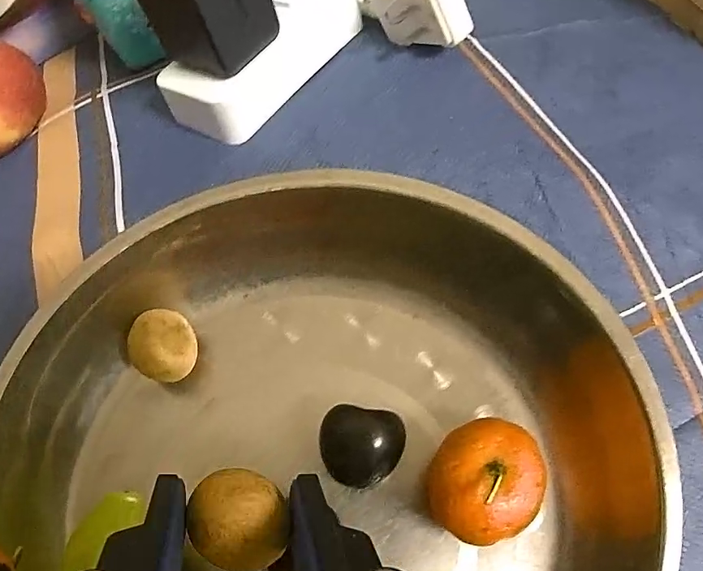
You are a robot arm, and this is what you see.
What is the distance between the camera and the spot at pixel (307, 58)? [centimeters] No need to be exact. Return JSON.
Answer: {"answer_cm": 23}
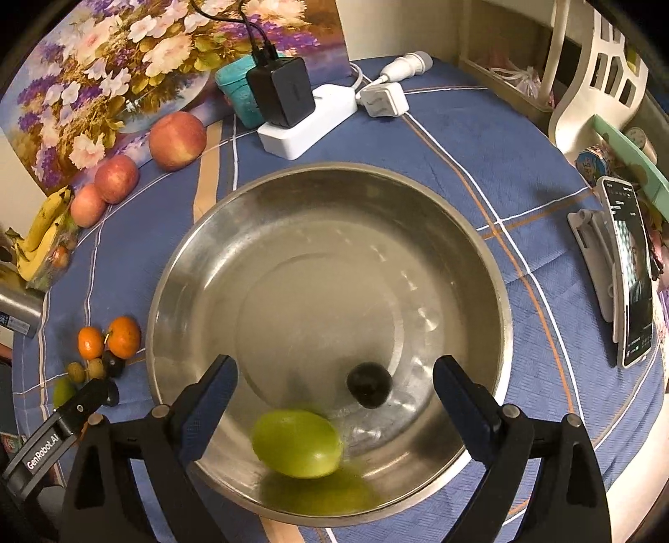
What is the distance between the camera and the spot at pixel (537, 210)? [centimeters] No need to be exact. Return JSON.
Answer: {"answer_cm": 17}
